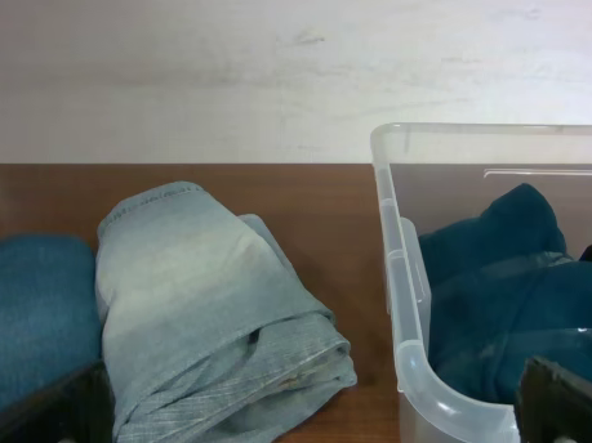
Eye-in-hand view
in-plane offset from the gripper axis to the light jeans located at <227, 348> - left: 6 centimetres and down: 11 centimetres
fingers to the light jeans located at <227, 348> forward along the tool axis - 13 centimetres
